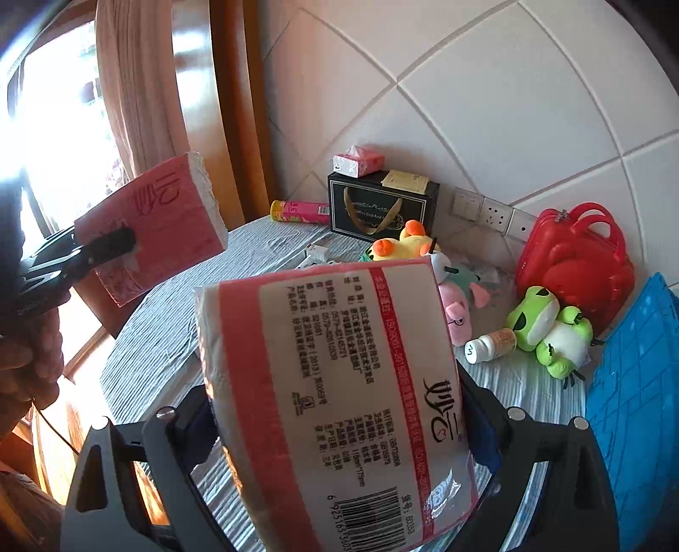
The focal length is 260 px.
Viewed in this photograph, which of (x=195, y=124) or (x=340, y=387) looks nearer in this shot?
(x=340, y=387)

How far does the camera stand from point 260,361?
7.4 cm

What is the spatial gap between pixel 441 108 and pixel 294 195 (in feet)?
2.079

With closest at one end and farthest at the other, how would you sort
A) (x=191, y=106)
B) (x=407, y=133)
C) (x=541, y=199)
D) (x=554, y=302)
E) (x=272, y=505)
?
(x=272, y=505) < (x=554, y=302) < (x=541, y=199) < (x=407, y=133) < (x=191, y=106)

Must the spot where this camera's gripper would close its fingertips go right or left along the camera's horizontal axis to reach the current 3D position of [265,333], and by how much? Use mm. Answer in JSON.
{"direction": "left", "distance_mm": 23}

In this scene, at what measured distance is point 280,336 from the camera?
0.077 metres

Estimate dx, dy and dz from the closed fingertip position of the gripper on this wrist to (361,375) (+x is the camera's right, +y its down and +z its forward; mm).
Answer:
(6, -10, -52)

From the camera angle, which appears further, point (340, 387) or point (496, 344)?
point (496, 344)

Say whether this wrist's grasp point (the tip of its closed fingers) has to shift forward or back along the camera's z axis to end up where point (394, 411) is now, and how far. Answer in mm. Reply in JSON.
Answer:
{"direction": "back", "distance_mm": 54}

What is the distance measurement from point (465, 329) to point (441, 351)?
42.2cm

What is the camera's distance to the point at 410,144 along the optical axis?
0.596 m

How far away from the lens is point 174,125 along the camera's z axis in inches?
43.13

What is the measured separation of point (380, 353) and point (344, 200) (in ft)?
2.057

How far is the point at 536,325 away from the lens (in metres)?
0.402

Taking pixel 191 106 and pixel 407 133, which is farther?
pixel 191 106

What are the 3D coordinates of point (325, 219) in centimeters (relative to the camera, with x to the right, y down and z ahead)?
(-4.1, -21.0, 77.3)

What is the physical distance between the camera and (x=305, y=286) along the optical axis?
81 mm

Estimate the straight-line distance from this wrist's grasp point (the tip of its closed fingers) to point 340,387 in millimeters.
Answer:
55

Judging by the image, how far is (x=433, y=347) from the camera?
8.4cm

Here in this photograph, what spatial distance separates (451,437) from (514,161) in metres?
0.646

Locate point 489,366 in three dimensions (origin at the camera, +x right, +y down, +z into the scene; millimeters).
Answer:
(298, 153, 436)

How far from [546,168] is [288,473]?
702 millimetres

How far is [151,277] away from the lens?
0.543 ft

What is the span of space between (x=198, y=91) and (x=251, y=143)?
0.326 m

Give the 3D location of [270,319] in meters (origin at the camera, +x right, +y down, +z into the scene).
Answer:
(-0.021, 0.009, 0.077)

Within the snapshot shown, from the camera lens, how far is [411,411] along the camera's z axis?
7.6 centimetres

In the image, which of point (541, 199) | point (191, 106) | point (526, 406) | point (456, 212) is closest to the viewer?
point (526, 406)
